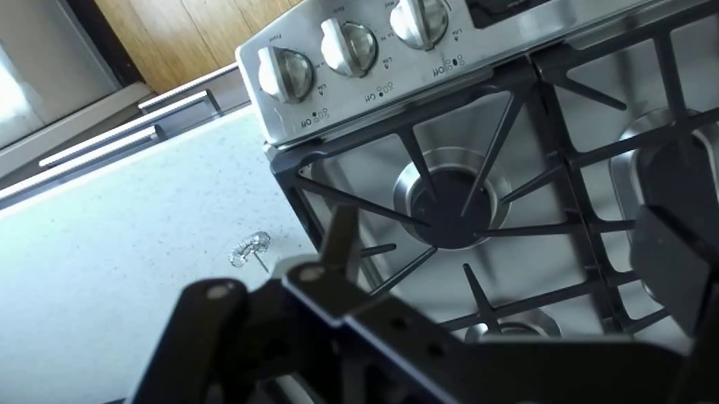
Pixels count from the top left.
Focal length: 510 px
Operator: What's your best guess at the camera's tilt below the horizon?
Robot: 60 deg.
